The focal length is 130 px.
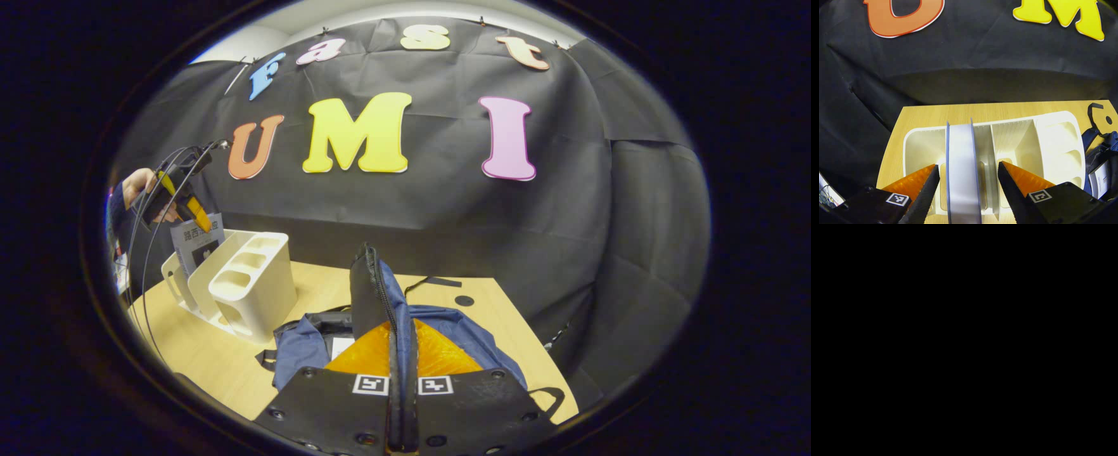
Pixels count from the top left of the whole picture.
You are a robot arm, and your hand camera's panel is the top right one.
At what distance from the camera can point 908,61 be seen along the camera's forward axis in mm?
357

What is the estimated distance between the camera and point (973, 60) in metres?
0.35

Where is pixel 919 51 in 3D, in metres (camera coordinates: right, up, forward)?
(-0.151, 0.211, 0.331)

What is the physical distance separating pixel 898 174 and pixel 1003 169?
37.4 cm

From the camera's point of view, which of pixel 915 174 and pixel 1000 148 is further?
pixel 1000 148

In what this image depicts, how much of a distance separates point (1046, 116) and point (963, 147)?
0.17 metres

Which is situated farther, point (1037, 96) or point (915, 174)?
point (1037, 96)

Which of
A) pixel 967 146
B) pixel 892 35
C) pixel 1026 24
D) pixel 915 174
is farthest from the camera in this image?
pixel 892 35

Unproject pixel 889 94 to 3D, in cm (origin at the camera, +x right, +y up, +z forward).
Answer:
(-35.8, 9.3, 49.9)

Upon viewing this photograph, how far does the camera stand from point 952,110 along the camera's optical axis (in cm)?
49.2

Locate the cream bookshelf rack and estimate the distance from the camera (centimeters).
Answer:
(1056, 142), 19.4 centimeters

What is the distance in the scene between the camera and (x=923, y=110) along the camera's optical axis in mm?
502

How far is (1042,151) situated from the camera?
18.9 cm

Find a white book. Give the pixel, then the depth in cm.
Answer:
(962, 178), 11.7 cm

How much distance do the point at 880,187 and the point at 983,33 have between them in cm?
64.7

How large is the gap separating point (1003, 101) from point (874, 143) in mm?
765

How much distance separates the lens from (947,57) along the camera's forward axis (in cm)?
34.9

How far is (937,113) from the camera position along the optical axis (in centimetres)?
48.8

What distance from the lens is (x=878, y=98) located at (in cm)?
51.8
